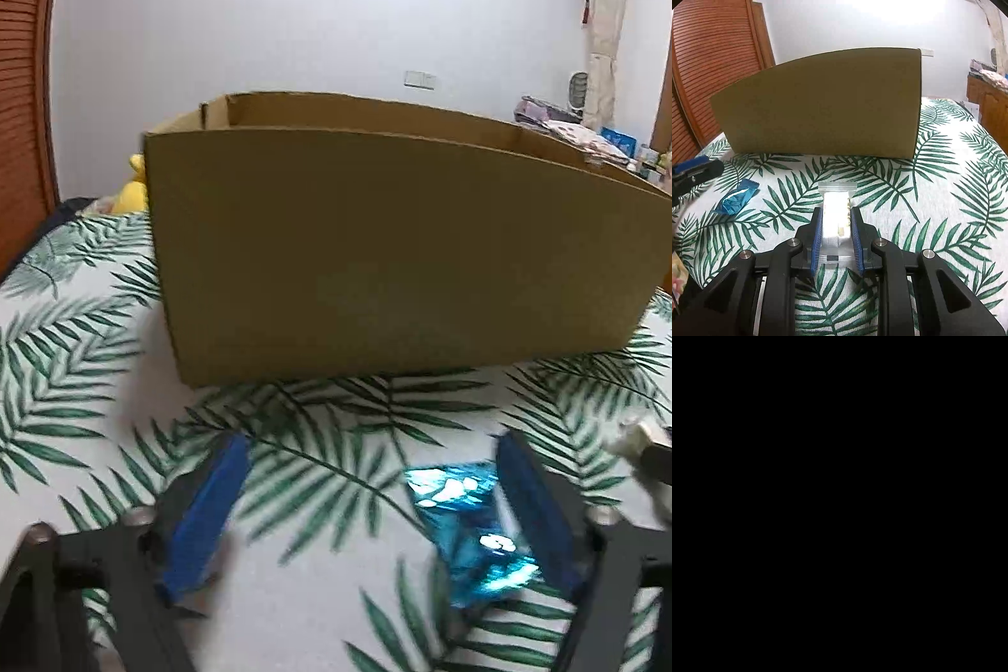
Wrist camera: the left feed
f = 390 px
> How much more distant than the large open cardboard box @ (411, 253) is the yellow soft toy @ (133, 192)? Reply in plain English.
About 59.4 cm.
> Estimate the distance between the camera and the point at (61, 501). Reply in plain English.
12.7 cm.
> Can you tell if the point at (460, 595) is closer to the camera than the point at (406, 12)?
Yes.
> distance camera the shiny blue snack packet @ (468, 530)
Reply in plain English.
About 12.8 cm.
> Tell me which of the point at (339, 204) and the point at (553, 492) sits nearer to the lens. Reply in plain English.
The point at (553, 492) is closer to the camera.
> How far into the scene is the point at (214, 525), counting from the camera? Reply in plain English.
Estimated at 8.5 cm.
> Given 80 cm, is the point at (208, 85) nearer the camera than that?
No.
